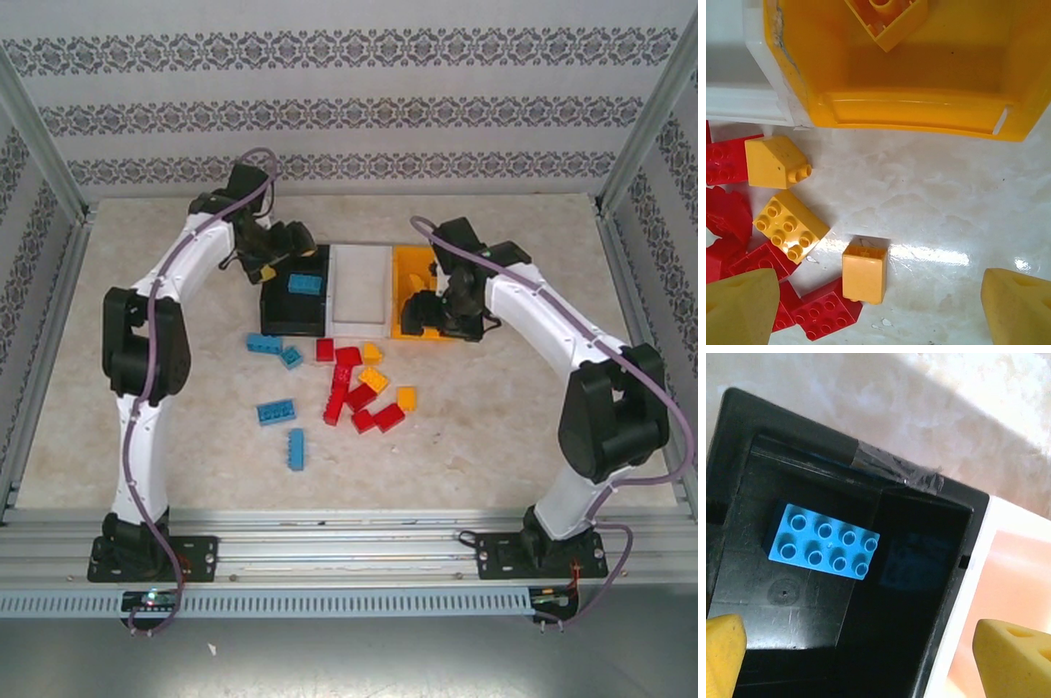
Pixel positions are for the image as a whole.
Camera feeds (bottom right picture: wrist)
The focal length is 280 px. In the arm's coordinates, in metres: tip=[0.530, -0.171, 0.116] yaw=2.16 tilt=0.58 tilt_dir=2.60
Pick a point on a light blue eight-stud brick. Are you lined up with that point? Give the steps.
Light blue eight-stud brick: pixel (825, 542)
Going straight down, the gripper lands at: (791, 566)
Offset right in the image ≈ 0.020 m
Offset up in the image ≈ 0.012 m
Image right, in the arm's axes = (cos(yaw), sin(yaw)) = (cos(2.16), sin(2.16)) = (-0.556, 0.831)
Image up, in the arm's axes = (-sin(yaw), cos(yaw)) = (-0.831, -0.556)
Move = offset right * image right + offset up * image up = 0.020 * (-0.556, 0.831) + 0.012 * (-0.831, -0.556) = (-0.021, 0.010) m
New position = tip + move = (0.530, -0.171) + (-0.021, 0.010) = (0.509, -0.161) m
Length of the move = sqrt((-0.021)^2 + 0.010^2) = 0.023 m
Lined up (within 0.02 m)? 0.023 >= 0.02, so no
